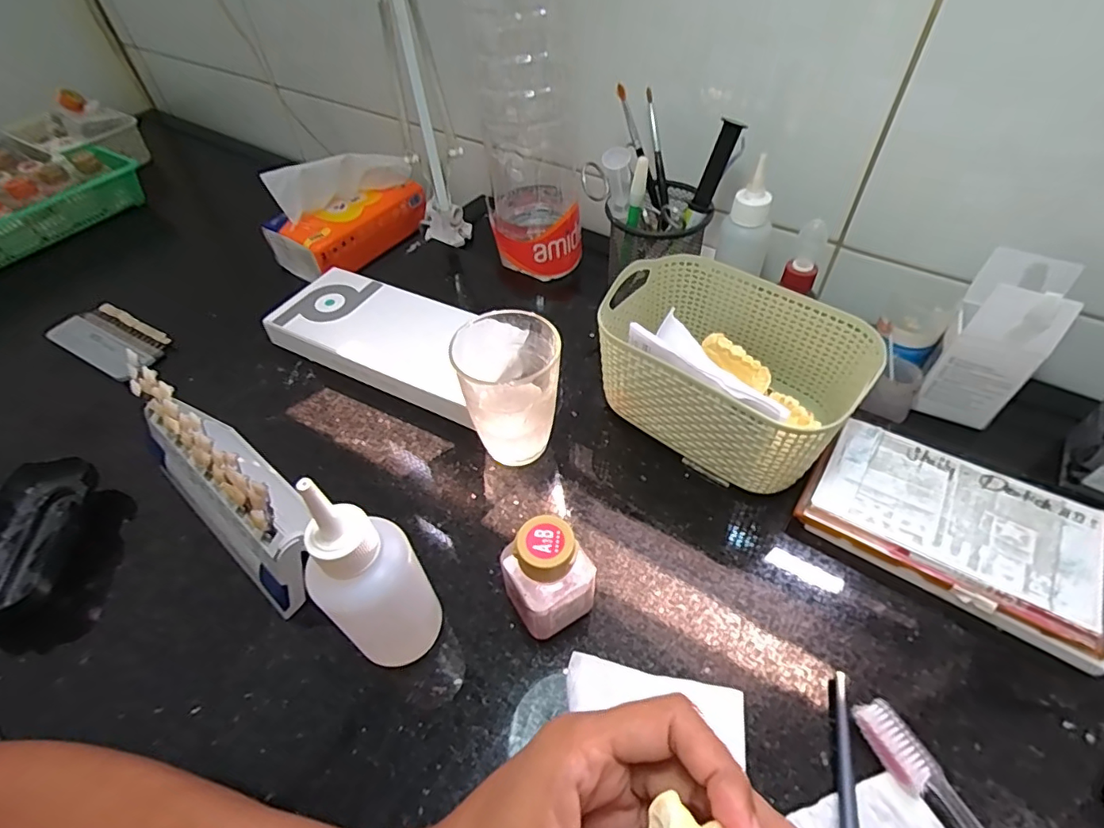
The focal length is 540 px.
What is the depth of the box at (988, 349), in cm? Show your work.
Edges: (1047, 257), (958, 424)
True size: about 13.6 cm
Size in pixels = sqrt((1047 - 958)^2 + (424 - 257)^2) = 189 px
Distance from the camera = focal length * true size / size in pixels = 540 * 13.6 / 189 = 38.9 cm
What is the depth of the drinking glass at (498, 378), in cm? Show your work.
Edges: (506, 309), (507, 466)
True size: about 10.7 cm
Size in pixels = sqrt((507 - 506)^2 + (466 - 309)^2) = 157 px
Distance from the camera = focal length * true size / size in pixels = 540 * 10.7 / 157 = 36.8 cm
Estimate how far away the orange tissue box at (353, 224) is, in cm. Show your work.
Edges: (262, 226), (419, 226)
True size: about 19.0 cm
Size in pixels = 419 - 262 = 157 px
Distance from the camera = focal length * true size / size in pixels = 540 * 19.0 / 157 = 65.4 cm
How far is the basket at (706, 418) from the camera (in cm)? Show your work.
Edges: (598, 305), (856, 410)
True size: about 19.6 cm
Size in pixels = sqrt((856 - 598)^2 + (410 - 305)^2) = 279 px
Distance from the camera = focal length * true size / size in pixels = 540 * 19.6 / 279 = 37.9 cm
